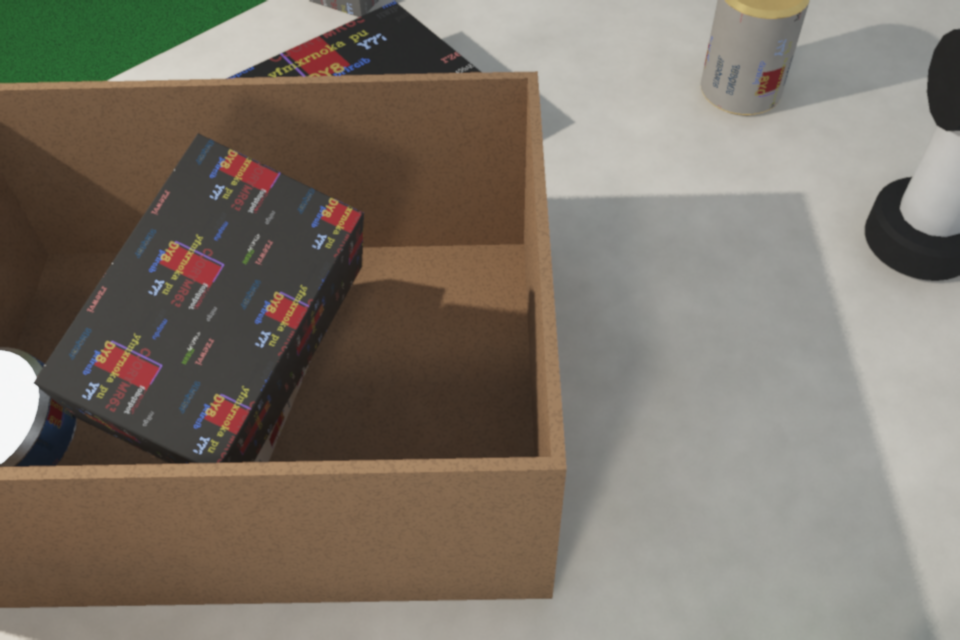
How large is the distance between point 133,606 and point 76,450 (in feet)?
0.417

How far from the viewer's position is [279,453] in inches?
25.97

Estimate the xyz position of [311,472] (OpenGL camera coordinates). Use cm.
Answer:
(-8.2, -7.4, -46.3)

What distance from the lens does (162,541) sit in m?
0.523

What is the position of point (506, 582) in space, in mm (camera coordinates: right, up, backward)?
(16, -158, -575)

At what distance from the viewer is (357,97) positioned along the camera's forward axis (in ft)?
2.129

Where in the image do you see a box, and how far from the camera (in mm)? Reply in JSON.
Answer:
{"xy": [209, 310], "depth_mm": 504}

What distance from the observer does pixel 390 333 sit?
2.361 feet

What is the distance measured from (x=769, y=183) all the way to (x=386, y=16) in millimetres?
371

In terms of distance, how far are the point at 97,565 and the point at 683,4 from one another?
75.2 cm

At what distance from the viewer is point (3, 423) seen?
530 mm

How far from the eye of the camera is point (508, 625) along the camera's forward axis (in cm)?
58.7

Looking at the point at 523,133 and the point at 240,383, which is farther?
the point at 523,133

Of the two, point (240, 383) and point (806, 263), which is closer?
point (240, 383)

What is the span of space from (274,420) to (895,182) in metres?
0.521

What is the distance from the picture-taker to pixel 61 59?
6.798 feet

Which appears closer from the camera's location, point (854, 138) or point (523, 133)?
point (523, 133)

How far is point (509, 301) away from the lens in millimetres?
736
